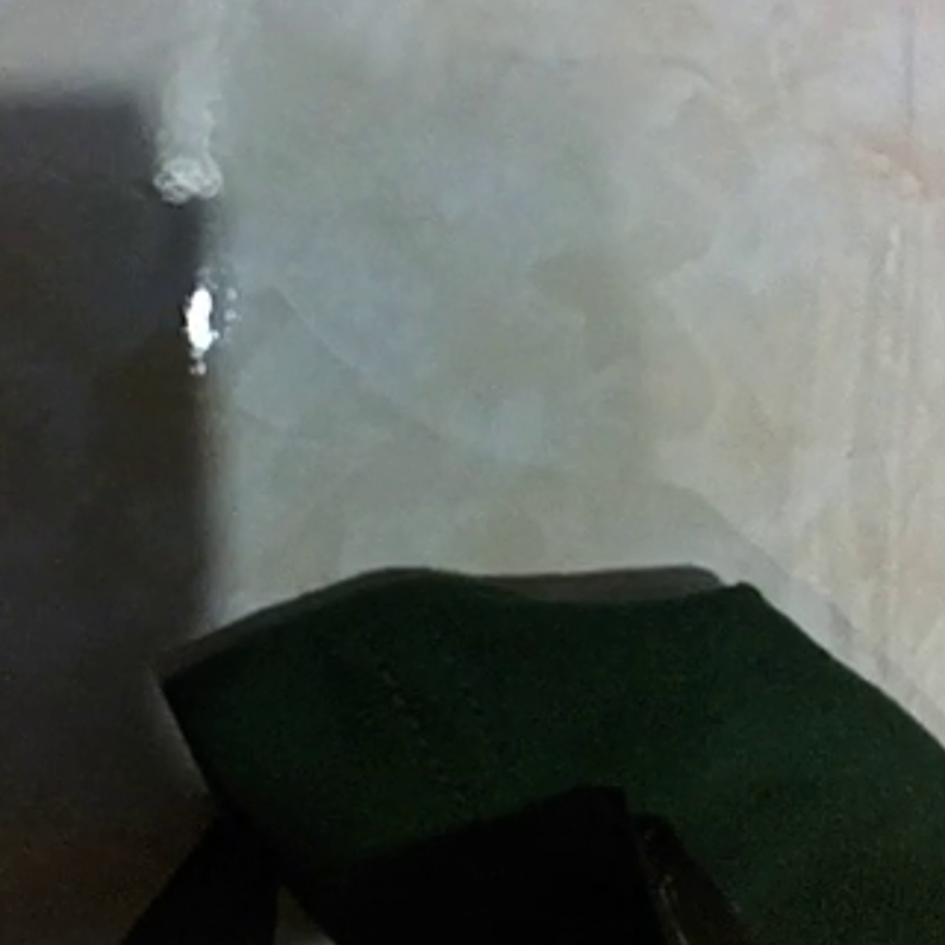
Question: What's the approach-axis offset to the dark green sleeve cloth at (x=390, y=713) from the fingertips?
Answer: Estimated 0.9 cm.

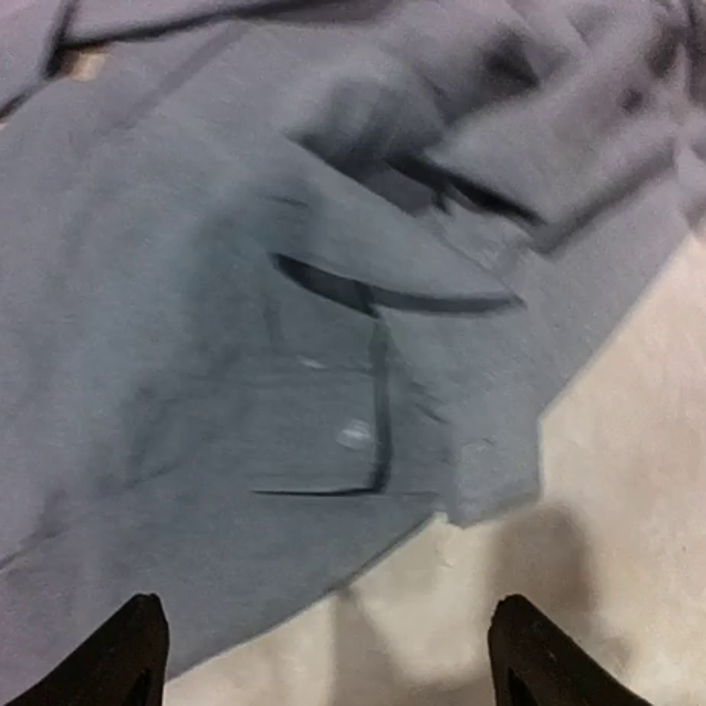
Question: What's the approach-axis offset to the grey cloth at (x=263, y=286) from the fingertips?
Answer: Estimated 15.6 cm.

